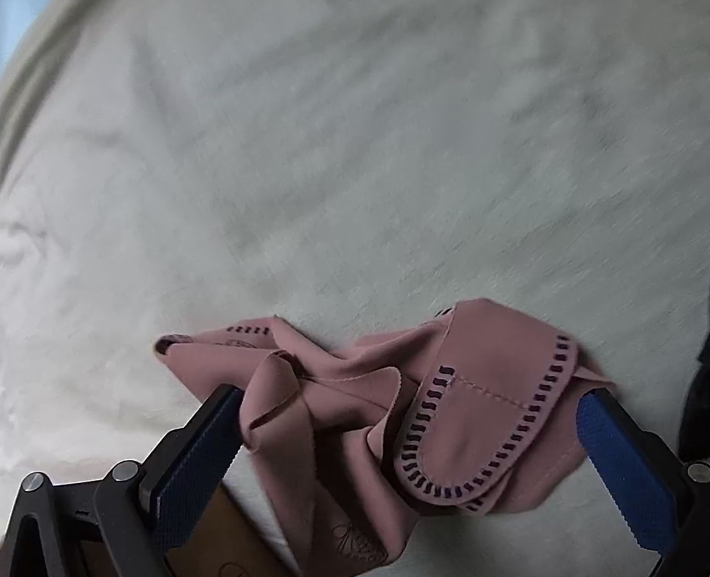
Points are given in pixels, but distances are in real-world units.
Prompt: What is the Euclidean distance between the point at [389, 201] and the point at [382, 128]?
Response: They're about 1 inch apart.

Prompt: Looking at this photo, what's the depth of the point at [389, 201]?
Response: Depth: 4 inches.

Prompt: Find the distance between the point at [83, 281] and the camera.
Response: About 6 inches from the camera.

